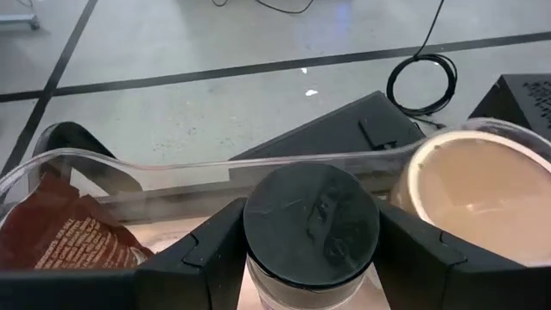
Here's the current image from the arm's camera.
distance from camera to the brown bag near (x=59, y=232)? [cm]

Measured from the camera, the brown bag near (x=59, y=232) is 10.4 cm away.

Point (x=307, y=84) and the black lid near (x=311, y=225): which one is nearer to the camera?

Looking at point (x=307, y=84) and the black lid near (x=311, y=225), what sits nearer the lens is the black lid near (x=311, y=225).

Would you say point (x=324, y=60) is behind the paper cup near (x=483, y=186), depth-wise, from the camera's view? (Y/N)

Y

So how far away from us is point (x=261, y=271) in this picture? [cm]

Point (x=261, y=271) appears at a camera distance of 8.4 cm.

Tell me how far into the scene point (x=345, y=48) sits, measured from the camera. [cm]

The range from the camera to point (x=345, y=48) is 161.0 cm.

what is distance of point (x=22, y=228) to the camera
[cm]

The depth of point (x=22, y=228) is 9.7 cm.

